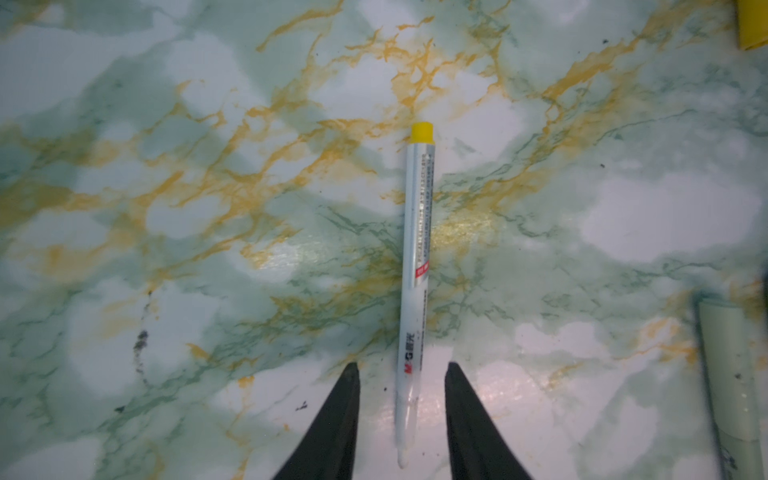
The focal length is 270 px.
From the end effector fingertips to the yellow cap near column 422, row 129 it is 3.3 inches.
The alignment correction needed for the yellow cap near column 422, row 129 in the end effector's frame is 0.4 inches right and 2.8 inches up.
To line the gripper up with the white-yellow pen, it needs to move 0.3 inches right.
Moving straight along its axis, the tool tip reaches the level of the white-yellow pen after 1.5 inches.
